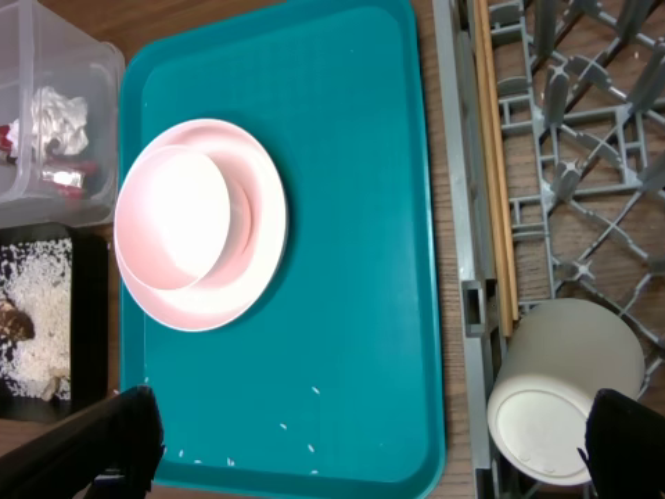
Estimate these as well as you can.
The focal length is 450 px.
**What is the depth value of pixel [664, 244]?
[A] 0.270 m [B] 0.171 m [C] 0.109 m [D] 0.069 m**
A

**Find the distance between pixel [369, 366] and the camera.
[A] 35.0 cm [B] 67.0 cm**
A

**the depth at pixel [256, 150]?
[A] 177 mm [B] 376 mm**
B

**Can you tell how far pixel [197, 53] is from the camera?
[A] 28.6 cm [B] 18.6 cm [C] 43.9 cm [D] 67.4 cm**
C

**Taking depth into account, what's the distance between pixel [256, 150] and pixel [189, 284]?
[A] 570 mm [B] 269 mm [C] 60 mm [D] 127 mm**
D

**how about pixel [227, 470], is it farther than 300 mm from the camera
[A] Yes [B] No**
A

